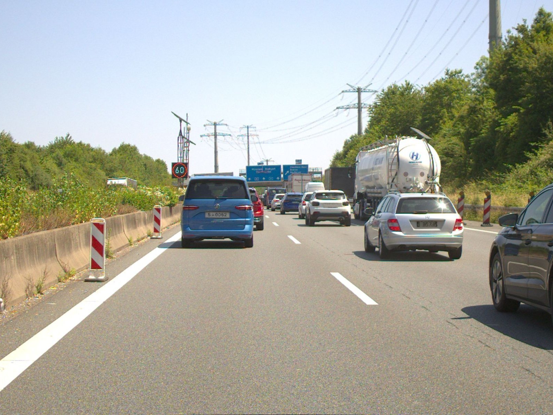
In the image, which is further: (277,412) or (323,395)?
(323,395)

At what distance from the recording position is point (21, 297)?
14.8m

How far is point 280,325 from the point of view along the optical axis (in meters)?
13.2

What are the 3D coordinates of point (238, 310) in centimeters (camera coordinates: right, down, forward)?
(-47, 127, 1477)

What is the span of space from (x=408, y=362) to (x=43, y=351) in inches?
132

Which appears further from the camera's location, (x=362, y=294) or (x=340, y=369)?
(x=362, y=294)

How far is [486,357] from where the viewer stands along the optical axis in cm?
1078

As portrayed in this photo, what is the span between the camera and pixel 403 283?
62.4ft

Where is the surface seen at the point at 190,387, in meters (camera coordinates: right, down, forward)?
(-0.65, 1.36, 9.00)

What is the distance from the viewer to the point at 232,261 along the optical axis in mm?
24444

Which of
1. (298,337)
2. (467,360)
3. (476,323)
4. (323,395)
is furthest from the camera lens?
(476,323)

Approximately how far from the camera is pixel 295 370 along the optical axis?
9.93 meters

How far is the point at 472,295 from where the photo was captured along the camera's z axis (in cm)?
1670

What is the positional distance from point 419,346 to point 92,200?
13315mm

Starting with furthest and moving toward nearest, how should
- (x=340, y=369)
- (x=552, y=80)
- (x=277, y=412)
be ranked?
(x=552, y=80), (x=340, y=369), (x=277, y=412)

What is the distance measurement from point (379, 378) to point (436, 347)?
1914 millimetres

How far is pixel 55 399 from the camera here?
850 centimetres

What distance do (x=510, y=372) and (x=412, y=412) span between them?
6.65 ft

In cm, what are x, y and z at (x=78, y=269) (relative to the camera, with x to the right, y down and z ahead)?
(-331, 103, 1978)

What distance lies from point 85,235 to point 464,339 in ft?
38.2

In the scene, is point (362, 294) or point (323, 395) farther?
point (362, 294)

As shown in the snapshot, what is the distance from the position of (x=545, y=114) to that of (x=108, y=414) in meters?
70.1

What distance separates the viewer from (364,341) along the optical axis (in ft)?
38.8
